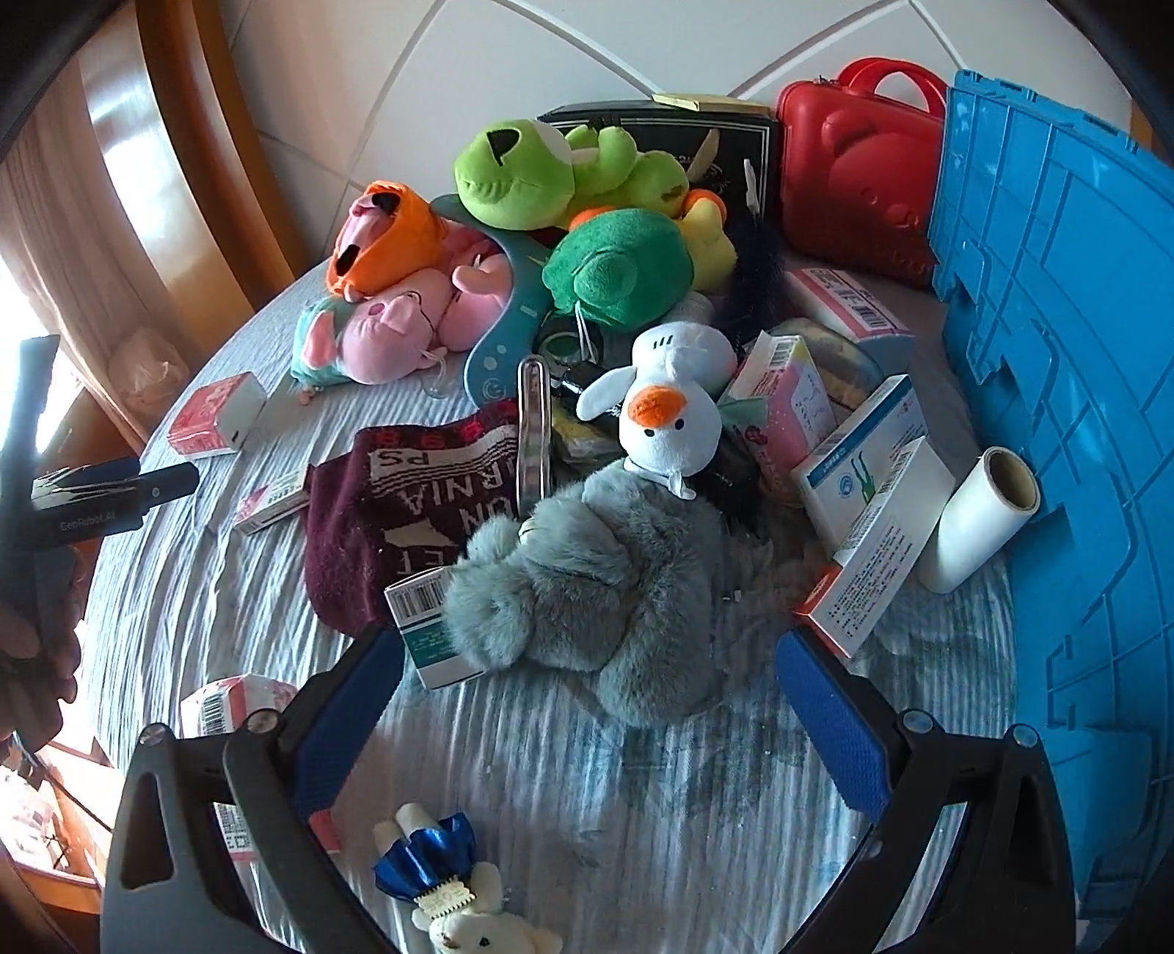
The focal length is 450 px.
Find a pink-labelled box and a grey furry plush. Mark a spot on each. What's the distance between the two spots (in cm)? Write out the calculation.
Pink-labelled box: pixel (218, 415), depth ≈ 34.9 cm
Grey furry plush: pixel (621, 577), depth ≈ 20.8 cm
Offset in the image plane ≈ 41.7 cm
Depth offset = 34.9 − 20.8 = 14.1 cm
Total distance = √(offset in the image plane² + depth offset²) = √(41.7² + 14.1²) = 44.0 cm
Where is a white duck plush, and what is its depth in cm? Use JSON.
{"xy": [682, 362], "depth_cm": 22.3}
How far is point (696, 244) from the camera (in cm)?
31.2
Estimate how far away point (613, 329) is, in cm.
33.8
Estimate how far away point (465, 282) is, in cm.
33.5
